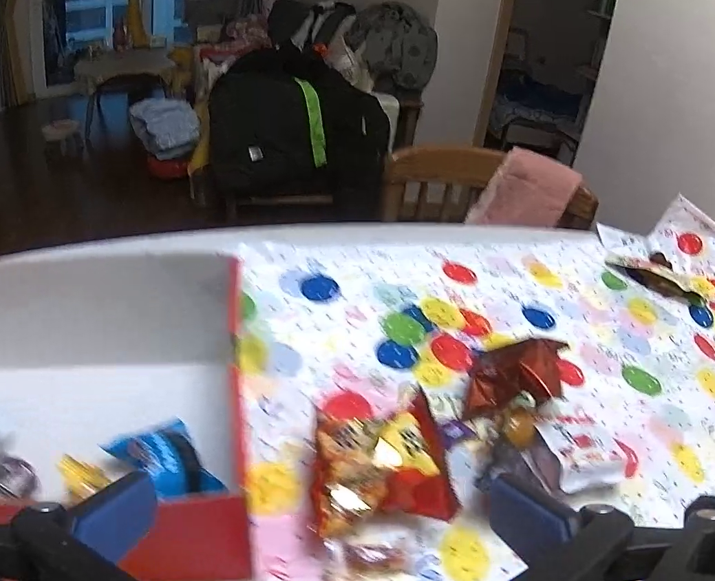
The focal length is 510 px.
Operator: Of the red-and-yellow packet at (378, 467) and the counter at (578, 302), which one is farther from the camera?
Robot: counter
Operator: Of the blue packet at (162, 450) and the red box at (193, 529), which one is farther from the camera?
Robot: blue packet
Operator: Of pixel (13, 153) and pixel (466, 224), which one is farther from the camera?
Robot: pixel (13, 153)
Operator: Of pixel (136, 144) and pixel (526, 138), which one is farther from the camera?
Robot: pixel (526, 138)
Operator: Of pixel (221, 61) and pixel (32, 71), which one is farther from the camera?
Robot: pixel (32, 71)
Operator: What's the depth to pixel (292, 48) in cm? Number only.
Robot: 196
